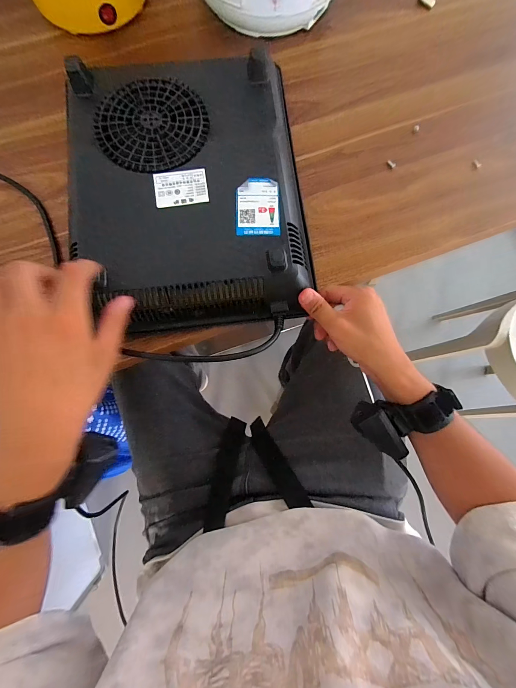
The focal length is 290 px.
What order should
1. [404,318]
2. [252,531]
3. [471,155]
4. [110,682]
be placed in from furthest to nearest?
1. [404,318]
2. [471,155]
3. [252,531]
4. [110,682]

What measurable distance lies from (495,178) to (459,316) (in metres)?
0.722

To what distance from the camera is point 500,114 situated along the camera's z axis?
40.7cm

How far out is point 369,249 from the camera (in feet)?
1.182

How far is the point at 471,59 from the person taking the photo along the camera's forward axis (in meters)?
0.424

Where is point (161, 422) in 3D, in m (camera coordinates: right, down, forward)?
(-0.159, 0.130, 0.484)

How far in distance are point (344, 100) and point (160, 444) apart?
573mm

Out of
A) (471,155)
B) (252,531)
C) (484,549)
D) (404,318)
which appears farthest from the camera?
(404,318)

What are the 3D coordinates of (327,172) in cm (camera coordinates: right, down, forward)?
(8.9, -22.1, 37.8)

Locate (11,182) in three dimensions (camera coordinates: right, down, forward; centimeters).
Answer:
(-30.2, -19.7, 35.9)

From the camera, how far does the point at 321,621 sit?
23.0cm

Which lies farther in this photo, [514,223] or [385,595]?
[514,223]

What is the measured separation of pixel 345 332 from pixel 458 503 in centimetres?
21.8

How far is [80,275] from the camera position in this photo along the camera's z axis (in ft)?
0.750

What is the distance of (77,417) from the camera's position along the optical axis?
0.721 feet

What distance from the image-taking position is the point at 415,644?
21.7 cm

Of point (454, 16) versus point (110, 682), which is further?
point (454, 16)

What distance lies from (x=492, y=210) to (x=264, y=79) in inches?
12.95

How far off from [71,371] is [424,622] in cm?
34.6

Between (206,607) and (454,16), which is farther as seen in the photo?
(454,16)

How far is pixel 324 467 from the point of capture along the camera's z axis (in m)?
0.425

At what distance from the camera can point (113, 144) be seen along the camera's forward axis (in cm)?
31.6

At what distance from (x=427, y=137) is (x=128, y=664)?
63.6 centimetres
